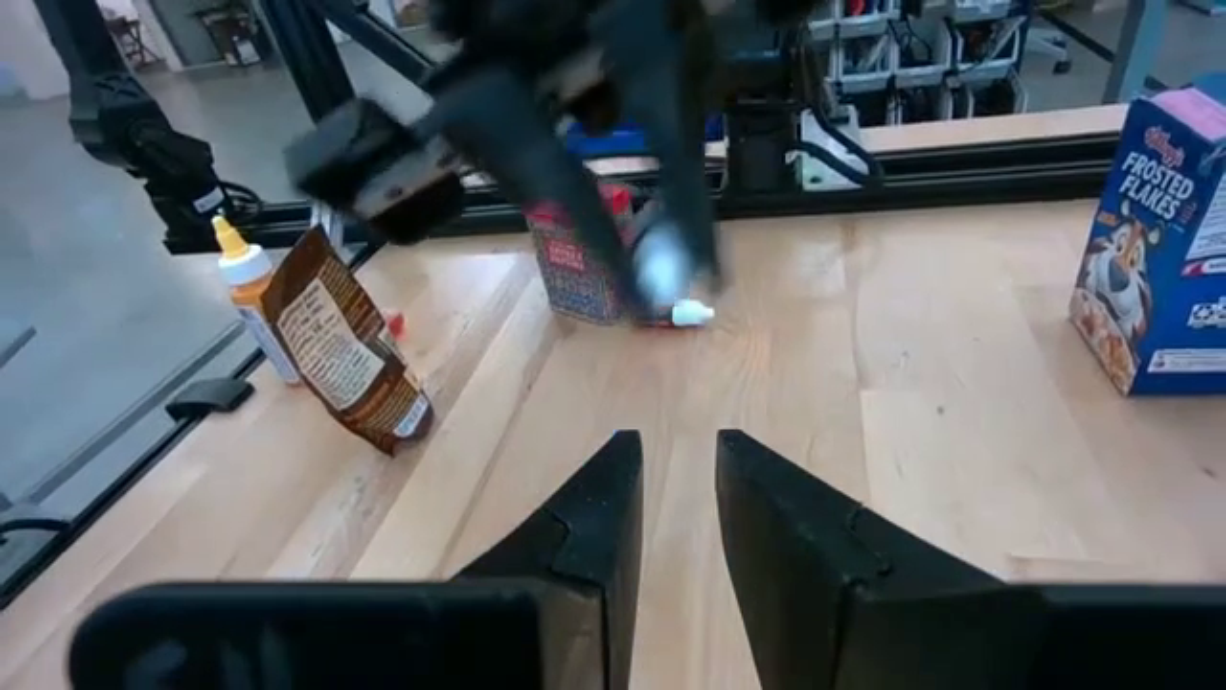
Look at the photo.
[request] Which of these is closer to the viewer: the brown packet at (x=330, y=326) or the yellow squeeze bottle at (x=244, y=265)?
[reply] the brown packet
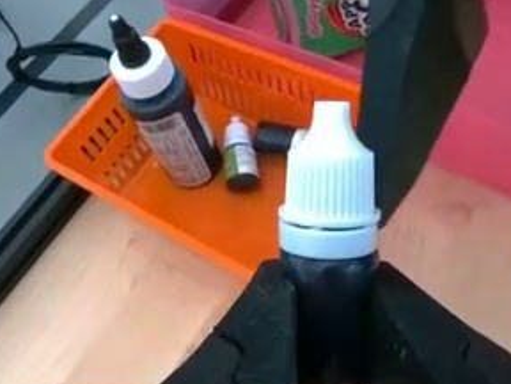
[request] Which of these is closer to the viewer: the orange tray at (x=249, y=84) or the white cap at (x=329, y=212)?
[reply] the white cap
